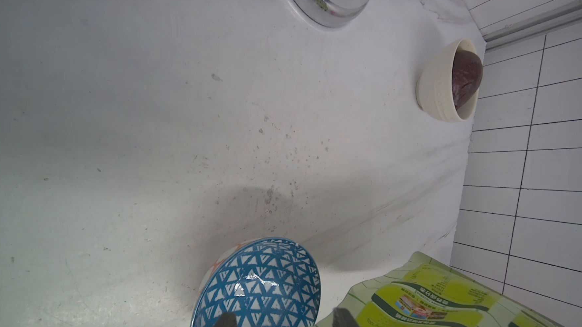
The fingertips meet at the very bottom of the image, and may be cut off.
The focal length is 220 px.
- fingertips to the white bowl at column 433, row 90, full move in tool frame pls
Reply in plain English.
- In the gripper's frame, the offset from the fingertips to the white bowl at column 433, row 90 is 0.237 meters to the right, 0.067 meters up and 0.302 meters forward.
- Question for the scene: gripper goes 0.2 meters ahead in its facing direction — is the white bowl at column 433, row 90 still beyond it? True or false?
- true
